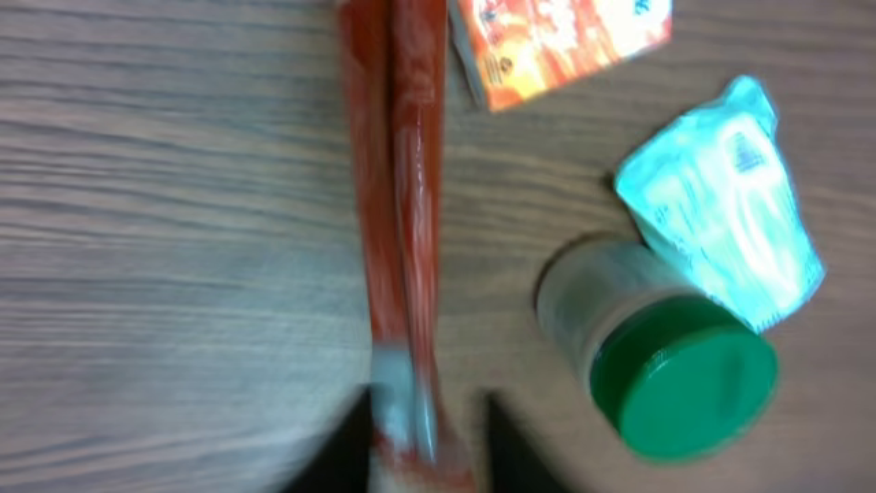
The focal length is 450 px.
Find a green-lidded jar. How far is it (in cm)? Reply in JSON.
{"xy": [676, 369], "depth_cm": 15.6}
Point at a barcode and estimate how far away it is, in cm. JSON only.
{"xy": [749, 159], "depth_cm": 20.1}
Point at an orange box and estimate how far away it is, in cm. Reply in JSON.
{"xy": [534, 43], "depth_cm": 15.5}
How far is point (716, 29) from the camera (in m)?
0.193
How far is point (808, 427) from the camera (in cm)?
33.9
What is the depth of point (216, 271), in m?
0.197
